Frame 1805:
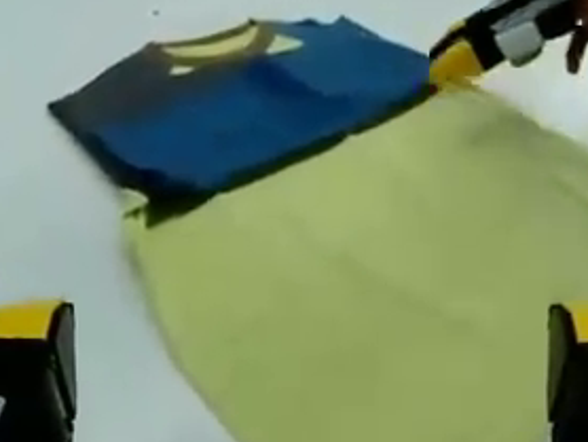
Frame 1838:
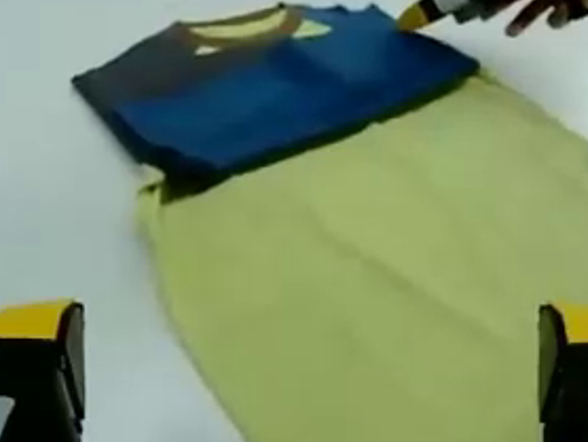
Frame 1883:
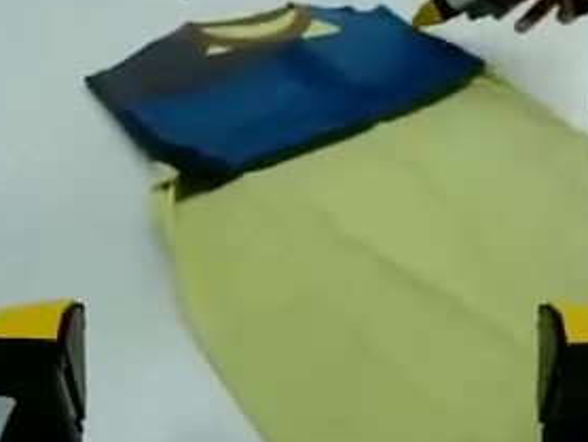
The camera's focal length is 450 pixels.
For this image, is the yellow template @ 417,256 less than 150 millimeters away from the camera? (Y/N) N.
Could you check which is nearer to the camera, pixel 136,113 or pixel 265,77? Pixel 136,113 is nearer.
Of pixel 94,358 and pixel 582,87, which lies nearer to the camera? Pixel 94,358 is closest.
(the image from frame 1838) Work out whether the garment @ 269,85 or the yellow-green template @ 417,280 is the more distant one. The garment is the farther one.
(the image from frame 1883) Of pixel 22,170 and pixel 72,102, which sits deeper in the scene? Pixel 72,102, it's more distant.
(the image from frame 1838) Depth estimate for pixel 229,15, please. Estimated at 426 millimeters.
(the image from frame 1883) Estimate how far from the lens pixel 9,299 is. Its depth is about 206 millimeters.
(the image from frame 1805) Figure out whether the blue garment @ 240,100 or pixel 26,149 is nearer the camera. Pixel 26,149 is nearer.
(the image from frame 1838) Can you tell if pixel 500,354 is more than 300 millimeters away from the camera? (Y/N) N.
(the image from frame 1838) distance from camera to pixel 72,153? It's 276 millimeters away.
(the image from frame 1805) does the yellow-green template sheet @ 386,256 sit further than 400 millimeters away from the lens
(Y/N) N.
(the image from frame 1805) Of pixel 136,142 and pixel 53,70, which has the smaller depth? Pixel 136,142 is nearer.
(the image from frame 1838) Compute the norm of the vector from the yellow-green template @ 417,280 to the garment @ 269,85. Somewhere around 191 millimeters.
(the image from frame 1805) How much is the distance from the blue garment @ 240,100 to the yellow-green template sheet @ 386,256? Approximately 172 millimeters.
